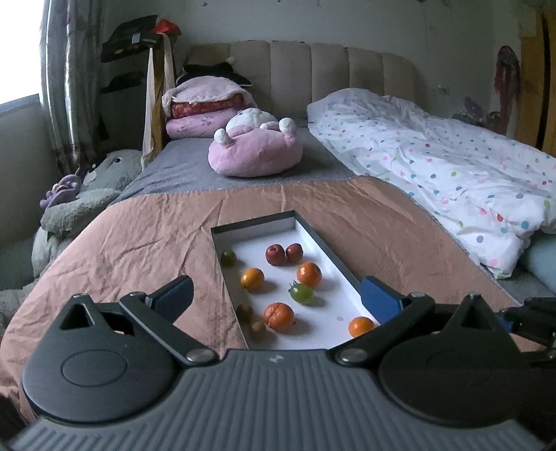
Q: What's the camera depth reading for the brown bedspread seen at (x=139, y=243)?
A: The camera sees the brown bedspread seen at (x=139, y=243) at a depth of 504 mm.
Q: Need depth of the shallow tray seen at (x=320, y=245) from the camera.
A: From the lens, the shallow tray seen at (x=320, y=245) is about 456 mm away.
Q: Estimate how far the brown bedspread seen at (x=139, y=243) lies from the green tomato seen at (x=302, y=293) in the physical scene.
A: The straight-line distance between the green tomato seen at (x=302, y=293) and the brown bedspread seen at (x=139, y=243) is 366 mm.
